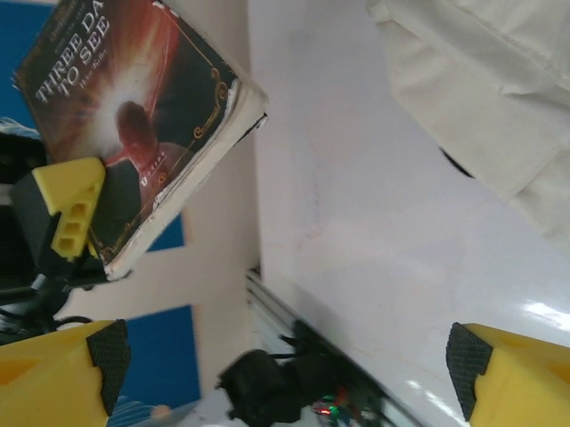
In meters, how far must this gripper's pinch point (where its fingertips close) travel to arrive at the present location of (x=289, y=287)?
0.497

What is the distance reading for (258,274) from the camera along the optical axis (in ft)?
2.358

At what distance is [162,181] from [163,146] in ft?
0.063

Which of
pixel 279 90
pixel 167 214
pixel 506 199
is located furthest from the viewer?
pixel 279 90

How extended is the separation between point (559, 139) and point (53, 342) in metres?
0.245

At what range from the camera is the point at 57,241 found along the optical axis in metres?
0.209

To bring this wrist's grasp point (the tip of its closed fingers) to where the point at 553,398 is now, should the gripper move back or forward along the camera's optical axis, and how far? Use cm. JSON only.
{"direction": "back", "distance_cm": 3.5}

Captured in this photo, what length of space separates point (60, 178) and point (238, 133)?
116 millimetres

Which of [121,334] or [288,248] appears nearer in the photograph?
[121,334]

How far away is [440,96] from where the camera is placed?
0.837ft

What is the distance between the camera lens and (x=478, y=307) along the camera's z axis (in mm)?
275

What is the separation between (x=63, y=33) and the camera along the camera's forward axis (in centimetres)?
24.6

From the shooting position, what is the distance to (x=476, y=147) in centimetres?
23.7

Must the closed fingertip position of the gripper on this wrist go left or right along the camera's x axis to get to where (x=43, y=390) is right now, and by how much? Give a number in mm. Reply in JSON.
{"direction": "left", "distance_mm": 45}

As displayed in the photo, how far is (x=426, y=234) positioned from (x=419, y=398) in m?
0.172

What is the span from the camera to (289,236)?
553mm

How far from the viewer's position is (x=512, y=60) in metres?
0.208

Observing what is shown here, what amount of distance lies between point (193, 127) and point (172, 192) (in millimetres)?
36

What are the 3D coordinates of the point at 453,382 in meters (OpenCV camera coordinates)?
(0.045, 0.045, 0.091)

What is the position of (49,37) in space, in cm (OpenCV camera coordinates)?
(-17.2, -12.9, 25.5)

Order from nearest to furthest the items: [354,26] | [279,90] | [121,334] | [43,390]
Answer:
[43,390], [121,334], [354,26], [279,90]

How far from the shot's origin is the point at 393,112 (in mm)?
324

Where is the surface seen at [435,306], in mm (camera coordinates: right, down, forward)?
(138, 86, 314)

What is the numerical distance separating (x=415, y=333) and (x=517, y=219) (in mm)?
157

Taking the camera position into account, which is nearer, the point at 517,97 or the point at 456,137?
the point at 517,97

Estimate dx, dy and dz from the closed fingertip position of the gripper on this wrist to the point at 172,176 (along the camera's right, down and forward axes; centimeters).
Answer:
(-5.9, -5.3, 8.8)
